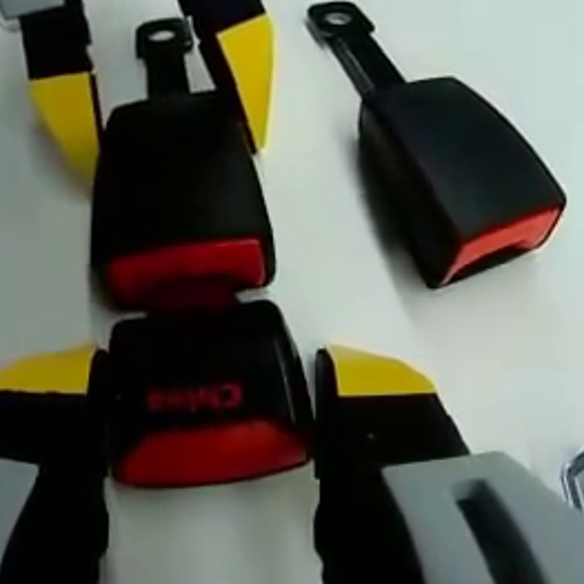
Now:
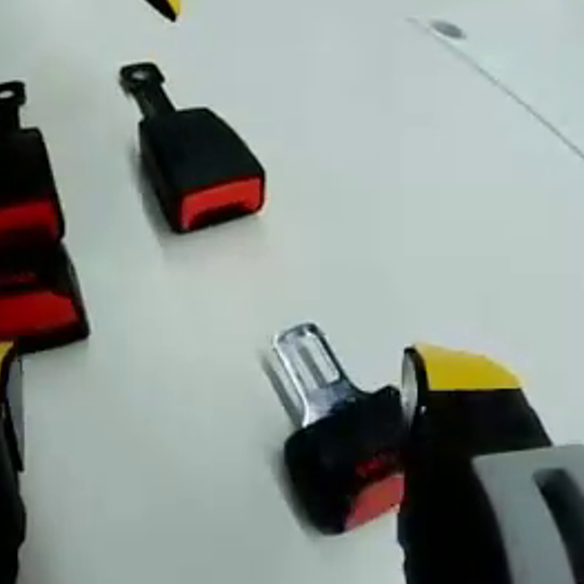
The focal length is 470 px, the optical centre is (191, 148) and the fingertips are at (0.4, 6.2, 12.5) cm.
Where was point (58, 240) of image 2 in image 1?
[265, 290]
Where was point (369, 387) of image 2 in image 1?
out of view
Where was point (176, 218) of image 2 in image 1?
[436, 265]
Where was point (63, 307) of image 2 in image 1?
[286, 446]
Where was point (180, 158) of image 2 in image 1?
[441, 168]
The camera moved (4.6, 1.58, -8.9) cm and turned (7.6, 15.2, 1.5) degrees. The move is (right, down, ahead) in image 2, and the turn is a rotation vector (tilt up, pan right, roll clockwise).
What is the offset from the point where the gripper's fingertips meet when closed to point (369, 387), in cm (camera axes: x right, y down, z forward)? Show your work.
Match in image 1: out of view, so can't triangulate
Estimated depth ≈ 16.5 cm
Right of the camera ≈ 7.3 cm
Down from the camera ≈ 9.8 cm
Offset = (right, down, depth) - fingertips = (7.3, 9.8, 16.5) - (0.4, 6.2, 12.5) = (6.9, 3.6, 4.0) cm
Between the fingers? no
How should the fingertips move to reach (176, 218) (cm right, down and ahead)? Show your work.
Match in image 1: (436, 265)
Lens distortion: too large to triangulate
Estimated depth ≈ 21.9 cm
Right of the camera = (x - centre x) * depth / focal length = (176 - 191) * 21.9 / 470 = -0.7 cm
Down from the camera = (y - centre y) * depth / focal length = (218 - 148) * 21.9 / 470 = 3.3 cm
Offset = (right, down, depth) - fingertips = (-0.7, 3.3, 21.9) - (0.4, 6.2, 12.5) = (-1.1, -2.9, 9.4) cm
Between the fingers? no
